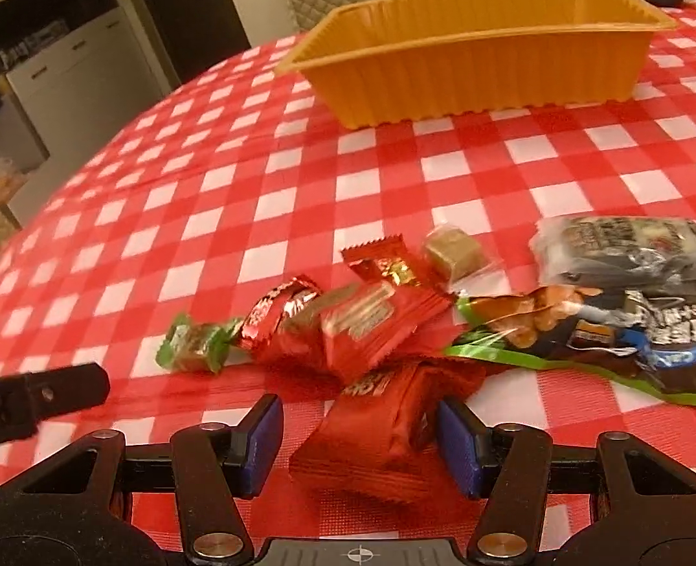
Prompt: Figure out whether the spot at pixel (412, 197) or the spot at pixel (259, 72) is nearer the camera.
Response: spot at pixel (412, 197)

Prompt: What's the range from the camera to the red snack pack at pixel (384, 434), in inches? Number only.
Response: 4.9

Prompt: camera to the orange tray at pixel (484, 59) longer than camera to the spot at pixel (77, 87)?
Response: Nope.

Prompt: Estimate depth: the spot at pixel (540, 305). (Unit: inches) Number only.
Response: 6.5

Prompt: Identify the one closer to the camera: the spot at pixel (312, 376) or the spot at pixel (425, 4).
Response: spot at pixel (312, 376)

Prompt: What's the camera depth reading for the spot at pixel (219, 202), in inches? Number only.
Response: 13.1

Prompt: How far does the red snack pack at pixel (384, 434) sit from the orange tray at pixel (484, 59), in inches? Number only.
Response: 9.8

